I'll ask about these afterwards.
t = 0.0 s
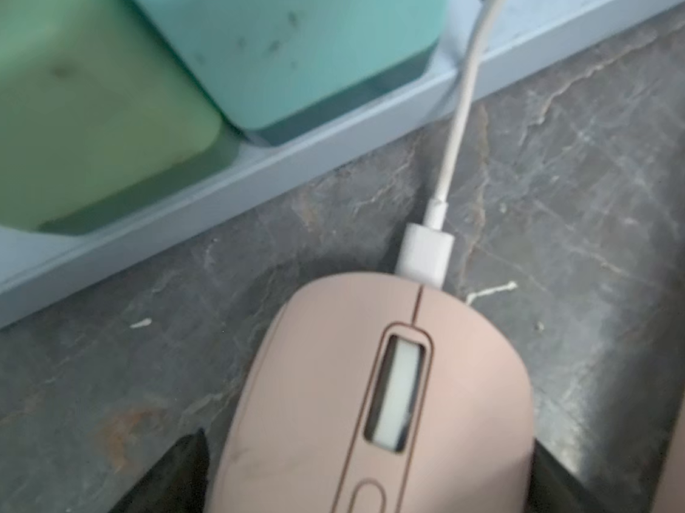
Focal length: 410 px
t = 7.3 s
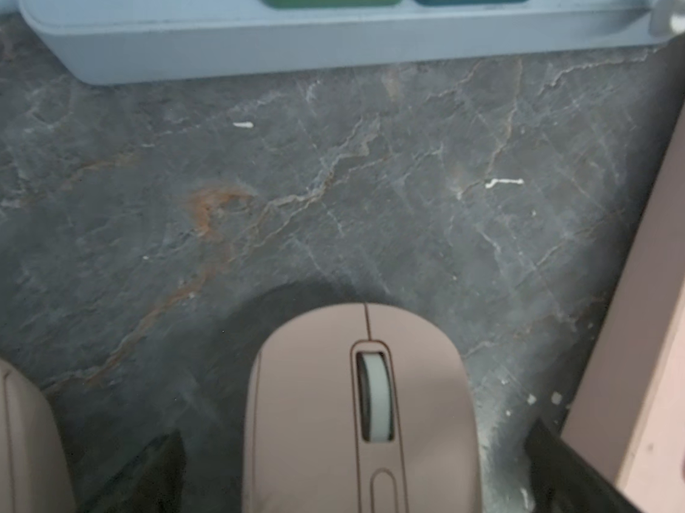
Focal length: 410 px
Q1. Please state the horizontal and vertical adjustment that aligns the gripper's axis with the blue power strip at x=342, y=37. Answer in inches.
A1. left 0.1 inches, then up 3.1 inches

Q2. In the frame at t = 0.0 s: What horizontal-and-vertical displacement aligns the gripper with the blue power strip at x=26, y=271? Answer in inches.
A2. left 2.6 inches, then up 1.6 inches

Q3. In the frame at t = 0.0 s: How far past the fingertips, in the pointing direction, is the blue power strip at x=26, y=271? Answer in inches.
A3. 0.3 inches

